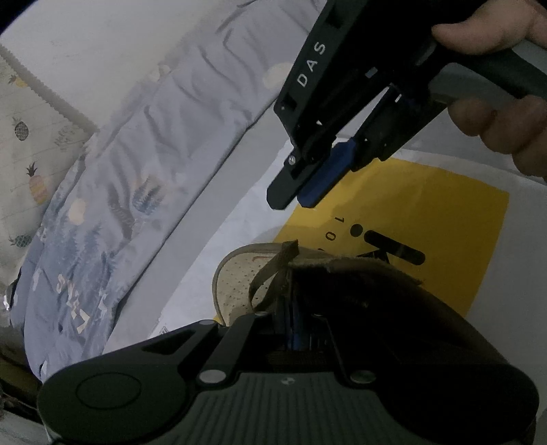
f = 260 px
1. Note to self: check how much farther the spot at <83, 274> is from the camera than the spot at <432, 265>. (Unit: m) Digits only.
0.355
2. Is the distance from the camera to the spot at <261, 261> greater than the distance to the spot at <296, 98>? Yes or no?
Yes
3. What distance is the spot at <186, 350> from the camera at, in m? Digits only.
0.071
4. Could you estimate how far the spot at <178, 200> is from the camera, in m? Digits only.
0.470
5. the camera and the spot at <381, 210> less than 0.1 metres apart? Yes or no?
No
6. distance from the spot at <432, 265> to the spot at <261, 261>, in m? Digits only.
0.135
7. Tell me the distance between the spot at <83, 274> and the spot at <186, 350>. (Unit: m) Digits only.
0.682
